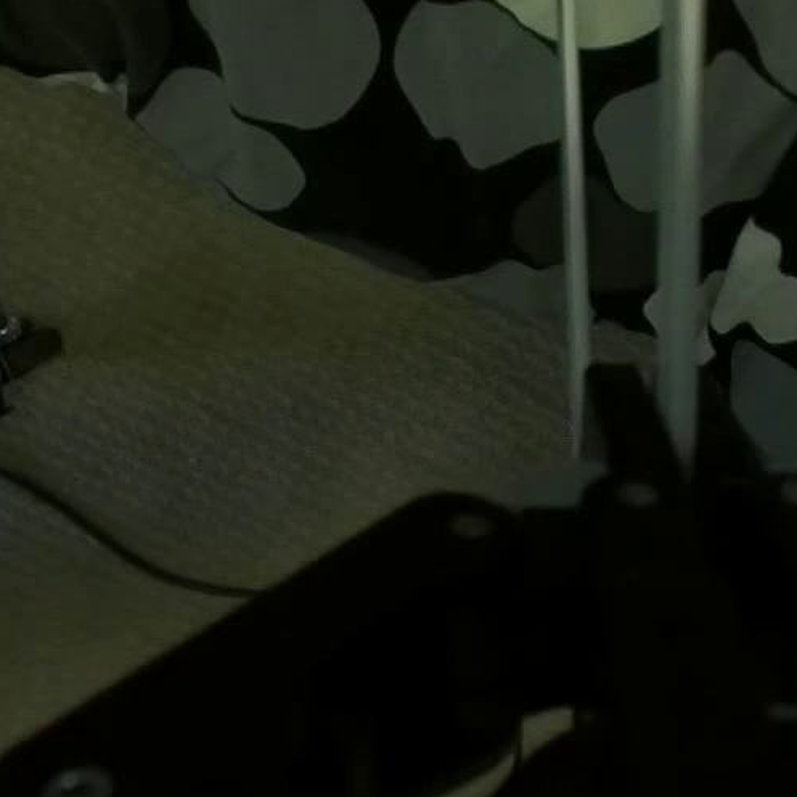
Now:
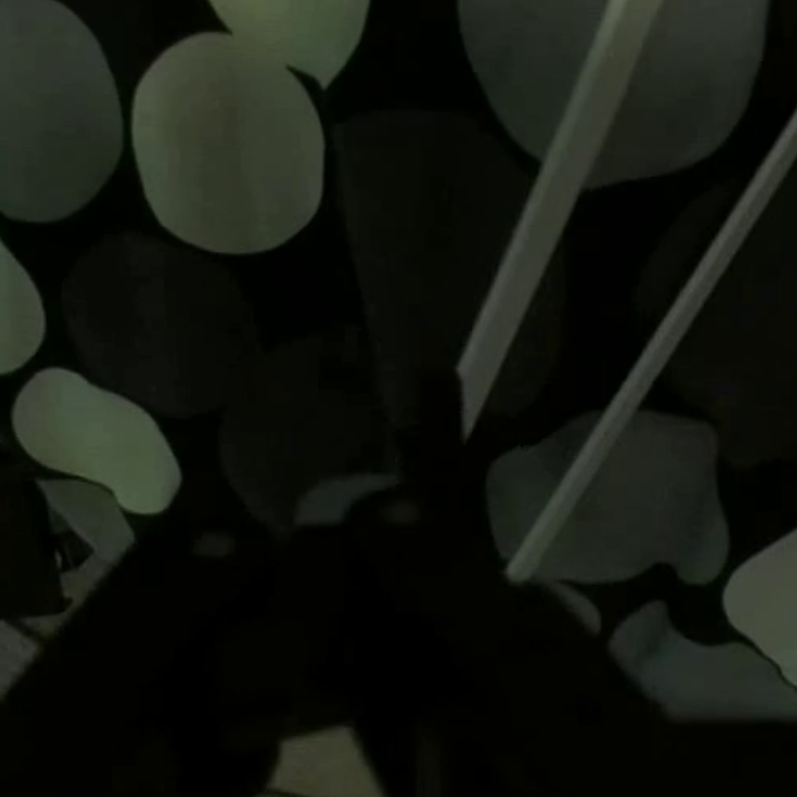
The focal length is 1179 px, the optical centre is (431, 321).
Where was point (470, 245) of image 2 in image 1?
out of view
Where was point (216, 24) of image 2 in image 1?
out of view
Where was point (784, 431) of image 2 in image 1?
out of view
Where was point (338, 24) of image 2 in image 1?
out of view
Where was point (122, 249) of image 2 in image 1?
out of view
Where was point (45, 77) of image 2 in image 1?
out of view
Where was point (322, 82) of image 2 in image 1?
out of view
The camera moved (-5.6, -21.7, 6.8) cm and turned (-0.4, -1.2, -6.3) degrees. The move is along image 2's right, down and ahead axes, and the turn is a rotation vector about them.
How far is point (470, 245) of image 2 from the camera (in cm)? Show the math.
Match in image 1: out of view, so can't triangulate
Depth by eye ~ 29.2 cm
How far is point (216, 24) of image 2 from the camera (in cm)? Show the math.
Match in image 1: out of view, so can't triangulate
Depth by eye ~ 28.7 cm
